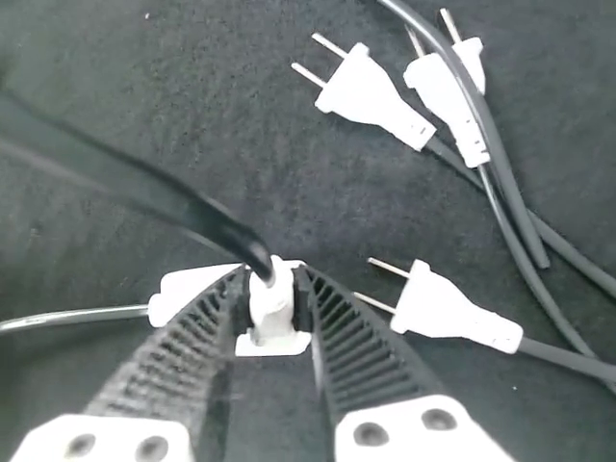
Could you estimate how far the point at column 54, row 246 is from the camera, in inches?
About 6.8 inches.
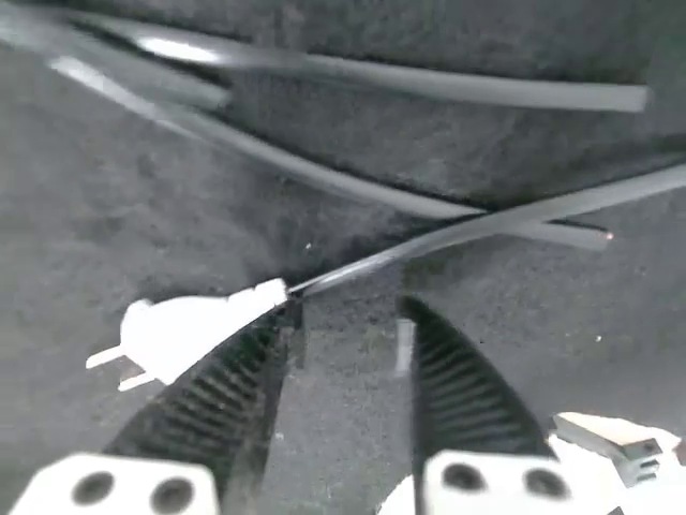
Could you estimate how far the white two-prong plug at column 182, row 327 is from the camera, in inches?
About 4.9 inches.
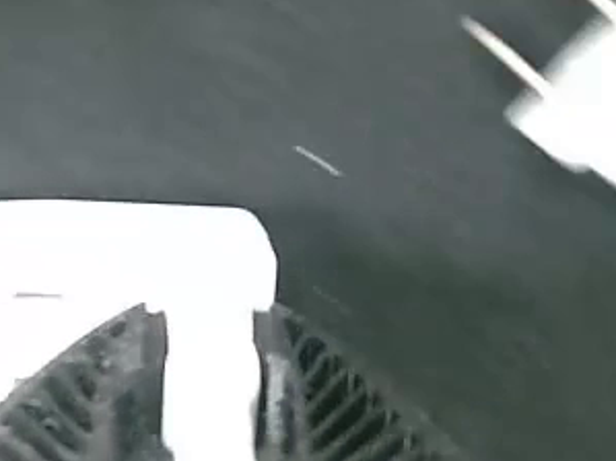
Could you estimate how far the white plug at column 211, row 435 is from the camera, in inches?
About 4.6 inches.
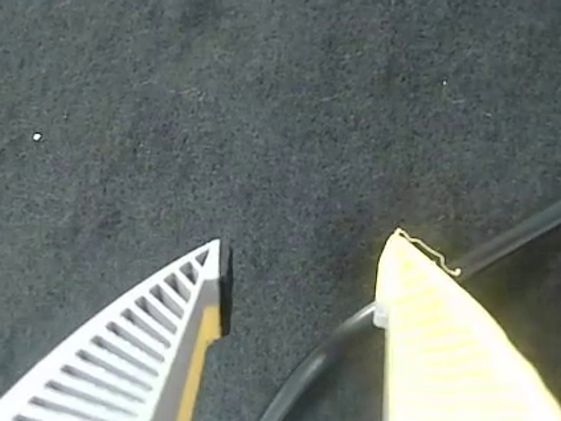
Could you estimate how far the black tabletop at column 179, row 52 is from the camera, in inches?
About 6.6 inches.
